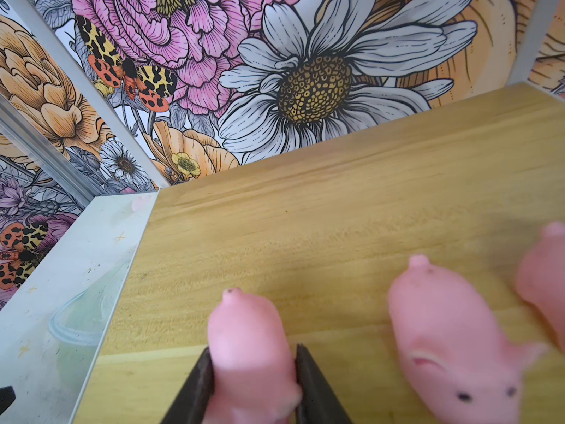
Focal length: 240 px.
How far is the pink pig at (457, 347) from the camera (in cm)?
7.1
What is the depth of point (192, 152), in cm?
47.6
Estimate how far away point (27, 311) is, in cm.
44.4
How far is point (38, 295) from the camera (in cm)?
46.1
